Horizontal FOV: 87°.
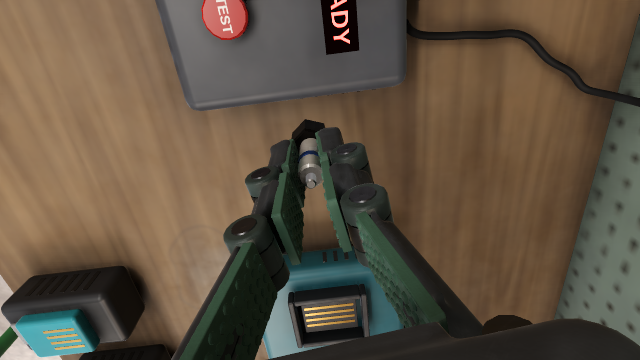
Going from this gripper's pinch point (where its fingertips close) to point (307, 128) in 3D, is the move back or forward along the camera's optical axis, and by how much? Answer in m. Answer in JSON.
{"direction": "forward", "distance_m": 0.024}

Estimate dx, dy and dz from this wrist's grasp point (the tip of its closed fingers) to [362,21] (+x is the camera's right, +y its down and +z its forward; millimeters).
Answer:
(32, -96, 47)

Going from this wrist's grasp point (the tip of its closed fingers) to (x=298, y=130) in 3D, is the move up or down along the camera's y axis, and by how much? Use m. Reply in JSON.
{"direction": "up", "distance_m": 0.025}

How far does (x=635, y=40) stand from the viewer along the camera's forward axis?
28.2 cm

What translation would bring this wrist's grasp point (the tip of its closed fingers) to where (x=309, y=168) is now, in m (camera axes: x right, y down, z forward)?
(-0.001, -0.001, -0.008)

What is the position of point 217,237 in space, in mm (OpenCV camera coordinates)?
(-110, 61, 363)

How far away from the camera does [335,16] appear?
8.47 inches

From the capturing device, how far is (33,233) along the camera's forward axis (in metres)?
0.35

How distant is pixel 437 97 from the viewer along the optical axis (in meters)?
0.30

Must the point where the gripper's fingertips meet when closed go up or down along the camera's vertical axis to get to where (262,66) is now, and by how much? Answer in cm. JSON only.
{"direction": "up", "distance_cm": 7.1}

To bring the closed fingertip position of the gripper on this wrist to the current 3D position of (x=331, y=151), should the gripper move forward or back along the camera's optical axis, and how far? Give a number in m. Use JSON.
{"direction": "back", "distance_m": 0.020}

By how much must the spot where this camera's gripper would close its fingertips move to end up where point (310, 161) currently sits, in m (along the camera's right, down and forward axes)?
(0.000, -0.004, -0.006)

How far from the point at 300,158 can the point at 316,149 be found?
1.2 centimetres

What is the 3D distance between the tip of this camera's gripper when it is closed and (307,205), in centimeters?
18.1

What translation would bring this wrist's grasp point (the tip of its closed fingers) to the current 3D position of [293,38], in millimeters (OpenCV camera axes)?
(-13, -87, 50)

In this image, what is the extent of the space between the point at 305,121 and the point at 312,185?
6.1 cm

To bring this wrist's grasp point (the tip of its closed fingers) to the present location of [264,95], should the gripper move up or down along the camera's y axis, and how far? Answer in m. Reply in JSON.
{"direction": "up", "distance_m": 0.054}

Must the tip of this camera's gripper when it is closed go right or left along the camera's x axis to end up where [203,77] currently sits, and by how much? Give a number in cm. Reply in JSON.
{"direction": "left", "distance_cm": 7.4}

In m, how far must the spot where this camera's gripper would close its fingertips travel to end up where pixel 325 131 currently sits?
0.02
